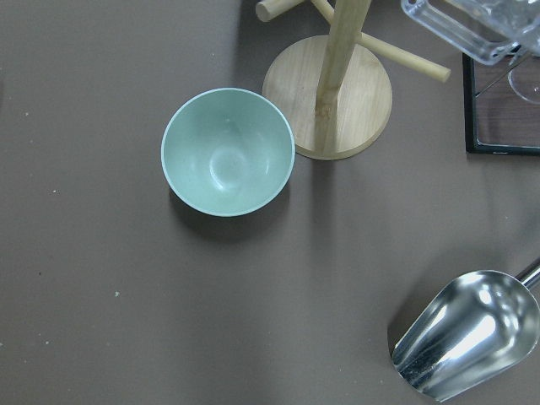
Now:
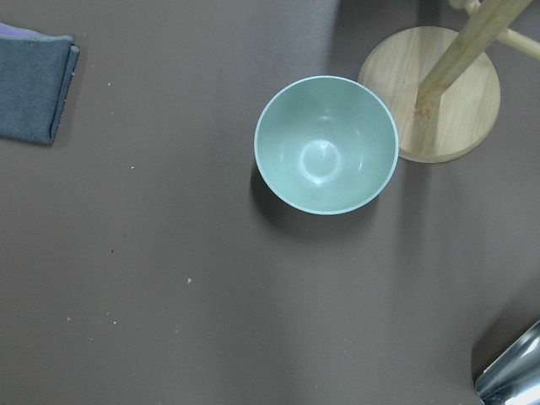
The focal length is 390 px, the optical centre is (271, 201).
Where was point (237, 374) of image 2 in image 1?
[169, 378]
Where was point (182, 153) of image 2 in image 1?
[102, 173]
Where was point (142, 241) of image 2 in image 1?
[68, 261]
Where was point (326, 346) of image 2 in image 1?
[252, 341]
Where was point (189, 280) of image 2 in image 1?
[116, 293]
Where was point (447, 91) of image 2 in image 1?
[341, 92]
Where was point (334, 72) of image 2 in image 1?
[237, 84]
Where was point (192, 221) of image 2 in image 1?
[116, 237]
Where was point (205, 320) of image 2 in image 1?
[135, 330]
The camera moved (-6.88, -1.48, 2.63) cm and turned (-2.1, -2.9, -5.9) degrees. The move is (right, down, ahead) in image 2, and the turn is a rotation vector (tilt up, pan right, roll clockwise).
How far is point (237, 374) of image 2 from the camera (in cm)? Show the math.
Same point in image 1: (169, 378)
Lens distortion: small
Without the rotation = (169, 378) rotated by (2.1, 2.9, 5.9) degrees = (175, 349)
Parallax in x = 175 − 237 = -62 px
Pixels from centre = 175 − 271 = -96 px
Depth = (focal length × move right − pixels from centre × move ahead) / parallax = (390 × (-6.88) − (-96) × 2.63) / (-62) = (-2683.2 − (-252.48)) / (-62) = -2430.72 / (-62) = 39.2 cm
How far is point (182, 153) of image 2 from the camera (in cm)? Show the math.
Same point in image 1: (102, 173)
Lens distortion: small
Without the rotation = (102, 173) rotated by (2.1, 2.9, 5.9) degrees = (129, 143)
Parallax in x = 129 − 182 = -53 px
Pixels from centre = 129 − 271 = -142 px
Depth = (focal length × move right − pixels from centre × move ahead) / parallax = (390 × (-6.88) − (-142) × 2.63) / (-53) = (-2683.2 − (-373.46)) / (-53) = -2309.74 / (-53) = 43.6 cm
